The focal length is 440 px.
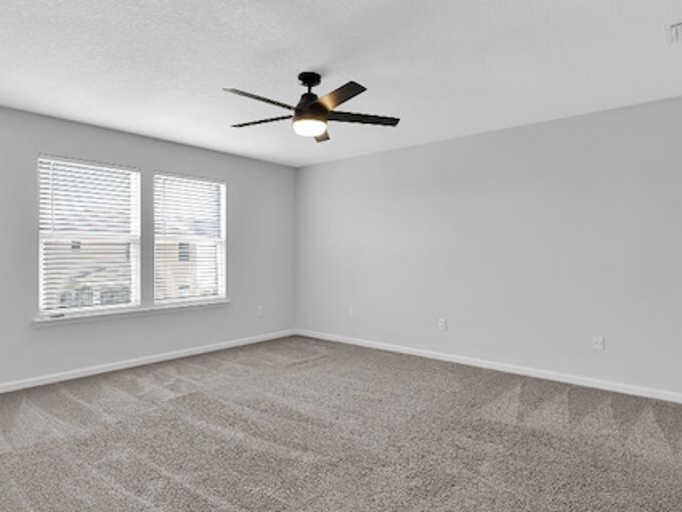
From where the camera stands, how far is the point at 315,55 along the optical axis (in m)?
2.92

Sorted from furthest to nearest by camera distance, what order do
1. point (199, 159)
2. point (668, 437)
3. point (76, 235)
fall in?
point (199, 159), point (76, 235), point (668, 437)

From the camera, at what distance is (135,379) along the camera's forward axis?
445 centimetres

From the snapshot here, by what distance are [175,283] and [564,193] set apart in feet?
14.7

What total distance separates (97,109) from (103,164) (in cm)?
77

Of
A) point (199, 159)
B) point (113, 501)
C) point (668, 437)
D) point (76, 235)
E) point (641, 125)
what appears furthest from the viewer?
point (199, 159)

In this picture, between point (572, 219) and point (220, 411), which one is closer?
point (220, 411)

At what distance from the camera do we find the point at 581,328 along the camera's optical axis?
13.6 feet

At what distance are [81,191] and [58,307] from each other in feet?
3.89

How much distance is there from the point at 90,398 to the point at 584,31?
4640mm

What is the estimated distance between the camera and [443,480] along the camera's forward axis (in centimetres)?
247

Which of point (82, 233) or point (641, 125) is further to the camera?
point (82, 233)

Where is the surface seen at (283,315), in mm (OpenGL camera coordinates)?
(-859, -887, -6631)

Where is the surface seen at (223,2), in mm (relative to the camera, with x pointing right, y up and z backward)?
(-614, 1336, -2302)

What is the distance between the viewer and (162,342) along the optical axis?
5214 mm

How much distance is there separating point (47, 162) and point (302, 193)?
3.28 meters

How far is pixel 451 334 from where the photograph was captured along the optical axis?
200 inches

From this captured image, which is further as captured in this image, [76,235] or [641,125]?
[76,235]

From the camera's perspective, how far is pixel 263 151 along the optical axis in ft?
18.6

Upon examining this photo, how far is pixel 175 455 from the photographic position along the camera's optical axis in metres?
2.82

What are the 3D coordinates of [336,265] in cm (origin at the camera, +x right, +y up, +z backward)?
(-6, -13, -627)

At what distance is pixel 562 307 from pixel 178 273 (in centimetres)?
435

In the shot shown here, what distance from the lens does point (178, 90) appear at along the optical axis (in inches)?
140
